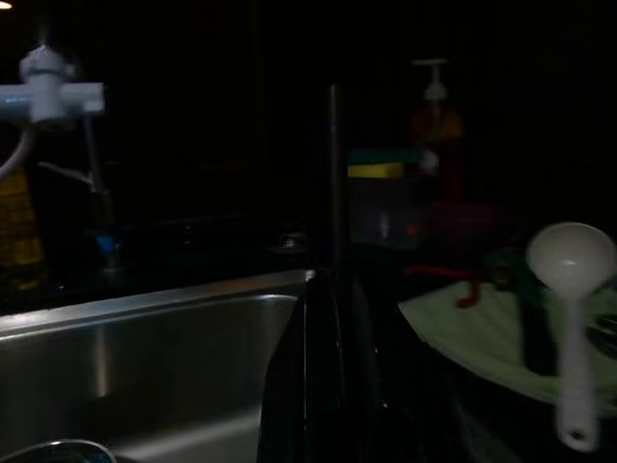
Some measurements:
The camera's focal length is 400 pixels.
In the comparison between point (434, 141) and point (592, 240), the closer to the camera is point (592, 240).
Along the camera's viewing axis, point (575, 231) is 41 centimetres out.
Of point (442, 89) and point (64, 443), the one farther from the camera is point (442, 89).
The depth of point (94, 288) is 50 centimetres.
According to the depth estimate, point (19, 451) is 46 centimetres from the camera.
